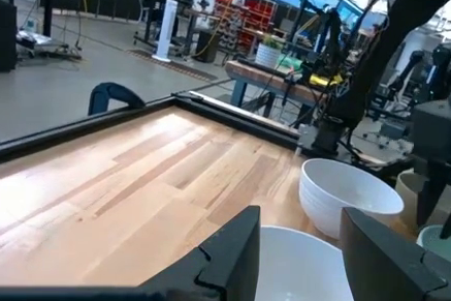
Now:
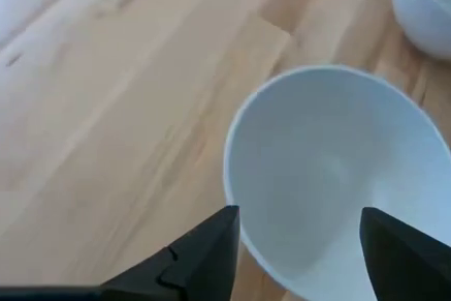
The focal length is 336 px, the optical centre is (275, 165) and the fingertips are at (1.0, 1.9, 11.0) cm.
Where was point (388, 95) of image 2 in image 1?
[316, 246]
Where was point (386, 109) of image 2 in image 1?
[315, 257]
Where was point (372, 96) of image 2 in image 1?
[304, 248]
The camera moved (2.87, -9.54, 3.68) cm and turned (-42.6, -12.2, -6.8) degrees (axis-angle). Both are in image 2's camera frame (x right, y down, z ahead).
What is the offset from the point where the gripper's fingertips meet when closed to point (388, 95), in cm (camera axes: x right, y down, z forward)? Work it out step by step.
Same point in image 1: (316, 246)
Lens distortion: small
With the camera's turn undone = (316, 246) rotated by (42.6, 12.2, 6.8) degrees = (409, -14)
Parallax in y = -14 - 95 = -109 px
Pixels from centre = -14 - 165 = -179 px
Depth = (focal length × move down - pixels from centre × move ahead) / parallax = (336 × (-9.54) - (-179) × 3.68) / (-109) = (-3205.44 - (-658.72)) / (-109) = -2546.72 / (-109) = 23.4 cm
Right of the camera = (x - centre x) × depth / focal length = (388 - 275) × 23.4 / 336 = 7.9 cm
Down from the camera = (y - centre y) × depth / focal length = (95 - 165) × 23.4 / 336 = -4.9 cm
From the fingertips = (right, down, depth) - fingertips = (7.9, -4.9, 23.4) - (1.0, 1.9, 11.0) = (6.9, -6.8, 12.4) cm
Between the fingers? no
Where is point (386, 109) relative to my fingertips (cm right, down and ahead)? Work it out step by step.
Same point in image 1: (315, 257)
Lens distortion: small
With the camera's turn undone = (315, 257) rotated by (42.6, 12.2, 6.8) degrees = (404, -1)
Parallax in y = -1 - 109 = -110 px
Pixels from centre = -1 - 165 = -166 px
Depth = (focal length × move down - pixels from centre × move ahead) / parallax = (336 × (-9.54) - (-166) × 3.68) / (-110) = (-3205.44 - (-610.88)) / (-110) = -2594.56 / (-110) = 23.6 cm
Right of the camera = (x - centre x) × depth / focal length = (386 - 275) × 23.6 / 336 = 7.8 cm
Down from the camera = (y - centre y) × depth / focal length = (109 - 165) × 23.6 / 336 = -3.9 cm
From the fingertips = (right, down, depth) - fingertips = (7.8, -3.9, 23.6) - (1.0, 1.9, 11.0) = (6.8, -5.8, 12.6) cm
Between the fingers? no
